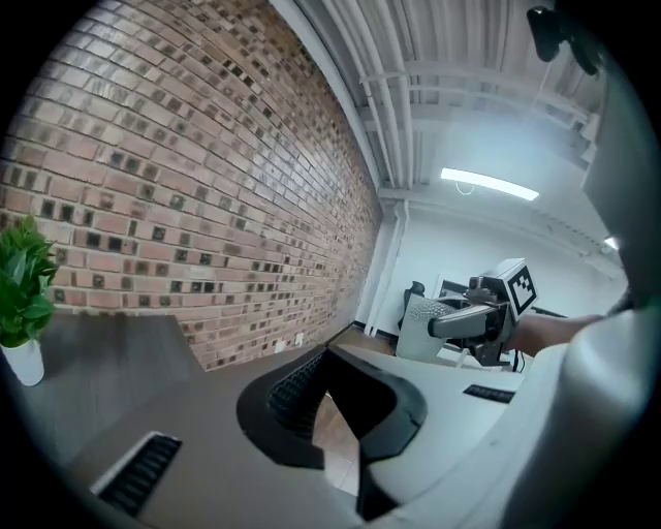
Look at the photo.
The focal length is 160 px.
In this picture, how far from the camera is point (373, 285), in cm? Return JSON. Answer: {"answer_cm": 296.5}
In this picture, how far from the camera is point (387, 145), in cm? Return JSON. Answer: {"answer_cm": 146.7}
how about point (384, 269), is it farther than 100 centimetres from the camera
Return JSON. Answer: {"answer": true}
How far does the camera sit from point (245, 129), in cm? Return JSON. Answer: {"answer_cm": 49.1}
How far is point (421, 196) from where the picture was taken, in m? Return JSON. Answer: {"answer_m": 2.072}
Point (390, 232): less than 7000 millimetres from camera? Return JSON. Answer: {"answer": true}
